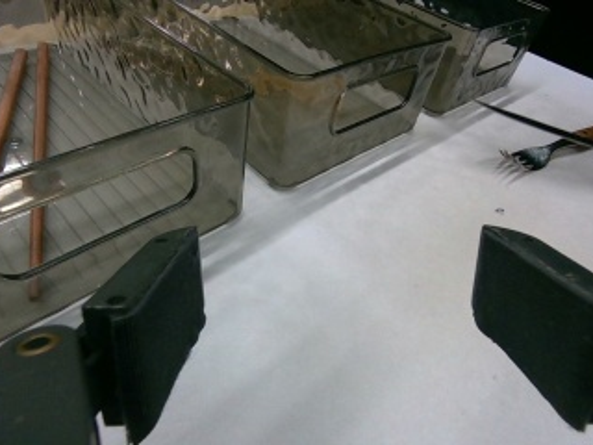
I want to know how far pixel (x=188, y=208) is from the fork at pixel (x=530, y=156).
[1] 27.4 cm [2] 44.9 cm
1
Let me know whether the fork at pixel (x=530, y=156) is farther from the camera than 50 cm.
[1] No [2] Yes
1
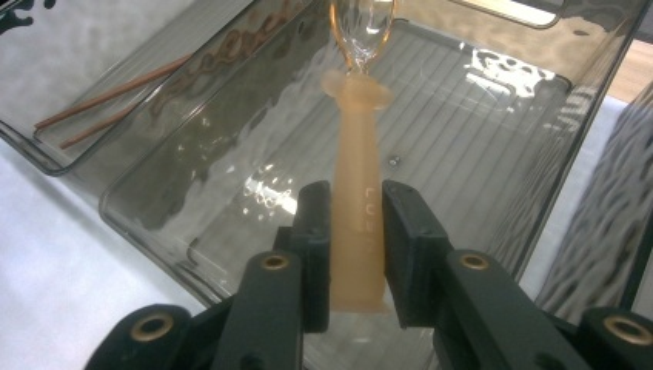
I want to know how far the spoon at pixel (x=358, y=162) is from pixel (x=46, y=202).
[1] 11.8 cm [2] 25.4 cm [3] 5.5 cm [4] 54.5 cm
2
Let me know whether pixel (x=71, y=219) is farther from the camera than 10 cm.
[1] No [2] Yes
2
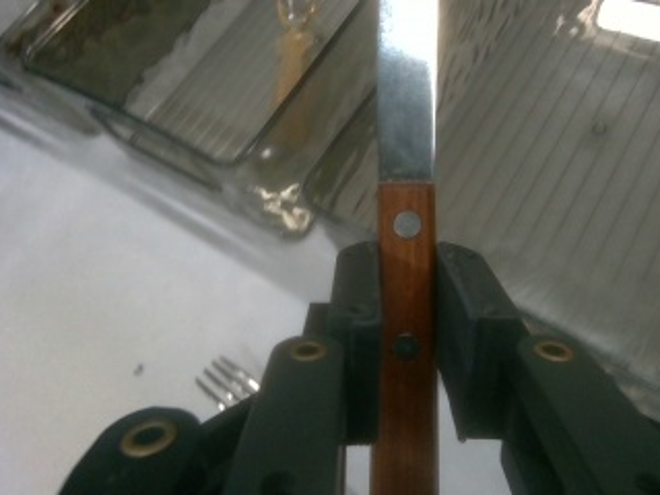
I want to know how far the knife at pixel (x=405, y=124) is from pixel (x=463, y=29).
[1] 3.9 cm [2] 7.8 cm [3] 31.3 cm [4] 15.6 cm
4
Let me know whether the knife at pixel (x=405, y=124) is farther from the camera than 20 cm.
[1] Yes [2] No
2
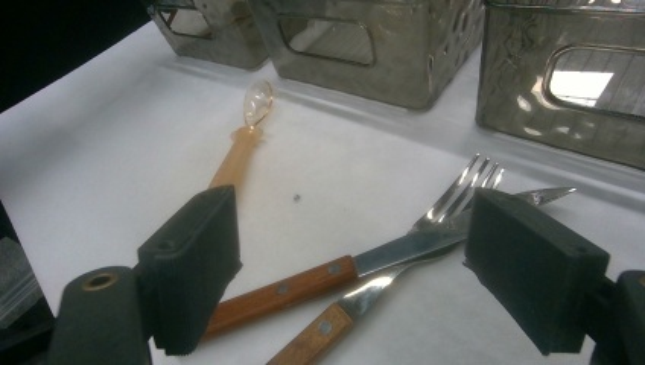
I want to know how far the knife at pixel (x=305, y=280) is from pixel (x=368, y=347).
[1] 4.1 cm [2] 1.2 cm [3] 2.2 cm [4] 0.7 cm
1
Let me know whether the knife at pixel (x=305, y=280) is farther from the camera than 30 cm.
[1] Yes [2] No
2
